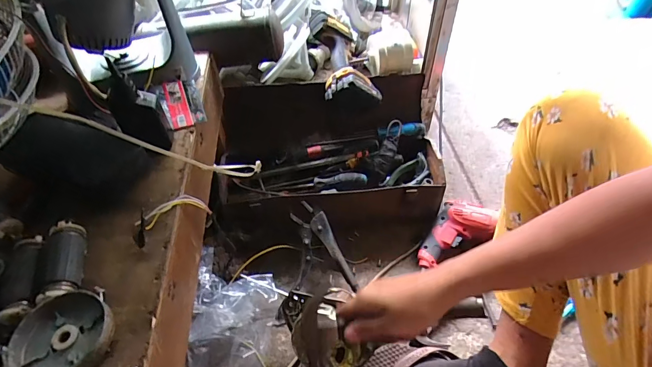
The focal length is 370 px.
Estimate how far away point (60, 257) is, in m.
0.379
